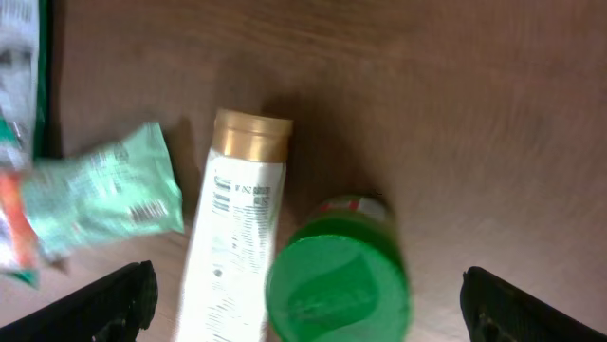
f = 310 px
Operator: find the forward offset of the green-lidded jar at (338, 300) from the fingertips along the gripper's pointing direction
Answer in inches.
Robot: 1.1 inches.
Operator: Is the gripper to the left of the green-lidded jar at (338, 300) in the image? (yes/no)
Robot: Yes
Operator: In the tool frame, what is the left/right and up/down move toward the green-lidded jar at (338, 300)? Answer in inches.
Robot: Right by 0.6 inches / down by 1.5 inches.
